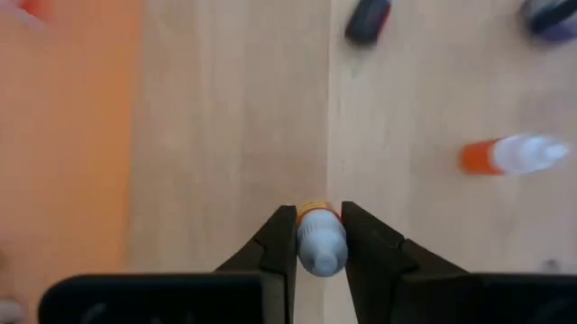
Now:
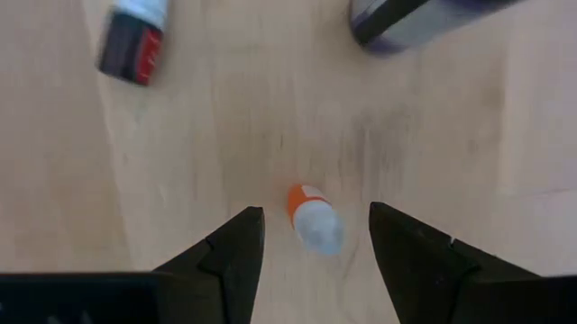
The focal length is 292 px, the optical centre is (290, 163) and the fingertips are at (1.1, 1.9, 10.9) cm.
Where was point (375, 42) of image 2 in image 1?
[550, 30]
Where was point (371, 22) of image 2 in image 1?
[551, 15]
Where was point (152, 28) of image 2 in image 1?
[388, 4]
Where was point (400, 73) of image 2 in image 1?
[566, 57]
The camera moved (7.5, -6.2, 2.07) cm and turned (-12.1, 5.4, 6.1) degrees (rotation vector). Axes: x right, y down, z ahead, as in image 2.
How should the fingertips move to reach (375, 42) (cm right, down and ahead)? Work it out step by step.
In image 1: (550, 30)
Lens distortion: small
Without the rotation = (550, 30) rotated by (12.1, -5.4, -6.1) degrees = (516, -68)
Shift in x = 516 - 375 = 141 px
Pixels from centre = 516 - 290 = 226 px
Depth = (focal length * move right - pixels from centre * move ahead) / shift = (292 * 7.5 - 226 * 2.07) / 141 = (2190 - 467.82) / 141 = 1722.18 / 141 = 12.2 cm
Right of the camera = (x - centre x) * depth / focal length = (375 - 290) * 12.2 / 292 = 3.6 cm
Down from the camera = (y - centre y) * depth / focal length = (42 - 163) * 12.2 / 292 = -5.1 cm
From the fingertips = (right, down, depth) - fingertips = (3.6, -5.1, 12.2) - (1.1, 1.9, 10.9) = (2.5, -7.0, 1.3) cm
Would closing now pinch that exact spot? no
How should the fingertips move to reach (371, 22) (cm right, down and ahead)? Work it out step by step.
In image 1: (551, 15)
Lens distortion: small
Without the rotation = (551, 15) rotated by (12.1, -5.4, -6.1) degrees = (518, -86)
Shift in x = 518 - 371 = 147 px
Pixels from centre = 518 - 290 = 228 px
Depth = (focal length * move right - pixels from centre * move ahead) / shift = (292 * 7.5 - 228 * 2.07) / 147 = (2190 - 471.96) / 147 = 1718.04 / 147 = 11.7 cm
Right of the camera = (x - centre x) * depth / focal length = (371 - 290) * 11.7 / 292 = 3.2 cm
Down from the camera = (y - centre y) * depth / focal length = (22 - 163) * 11.7 / 292 = -5.6 cm
From the fingertips = (right, down, depth) - fingertips = (3.2, -5.6, 11.7) - (1.1, 1.9, 10.9) = (2.1, -7.5, 0.8) cm
Would closing now pinch that exact spot? no
